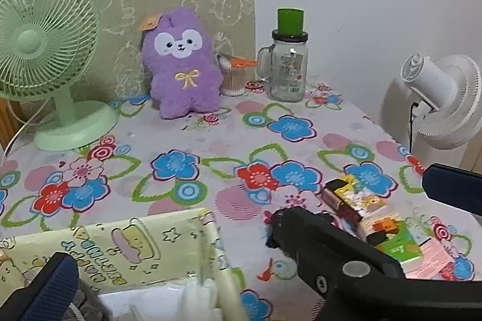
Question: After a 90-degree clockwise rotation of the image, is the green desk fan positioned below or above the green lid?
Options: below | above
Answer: above

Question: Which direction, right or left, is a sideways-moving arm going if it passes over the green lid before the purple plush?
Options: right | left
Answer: left

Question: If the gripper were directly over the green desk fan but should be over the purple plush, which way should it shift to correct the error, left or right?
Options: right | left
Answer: right

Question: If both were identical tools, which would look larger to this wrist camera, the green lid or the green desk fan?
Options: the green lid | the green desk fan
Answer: the green desk fan

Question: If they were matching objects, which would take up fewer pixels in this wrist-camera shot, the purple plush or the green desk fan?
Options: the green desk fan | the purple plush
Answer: the purple plush

